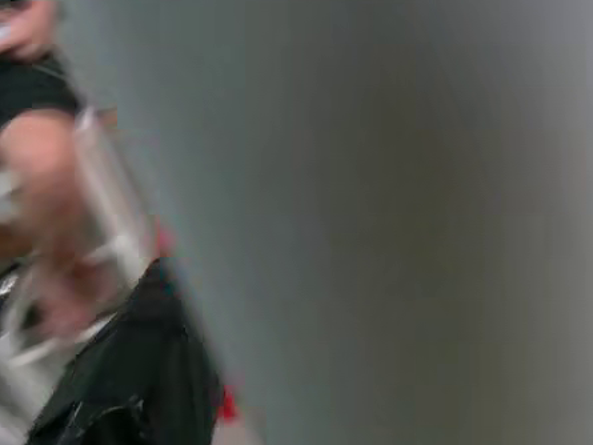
more remote of the spot at [51, 147] and the spot at [147, 379]: spot at [51, 147]
camera depth of the spot at [441, 23] (cm): 4
point-to-point distance the spot at [331, 73]–the spot at [127, 417] (cm): 5
d(the spot at [441, 23], the spot at [147, 379]) (cm): 5
est. distance the spot at [67, 376] to the spot at [51, 147] (cm): 94
the spot at [127, 417] distance from viewpoint (cm): 7
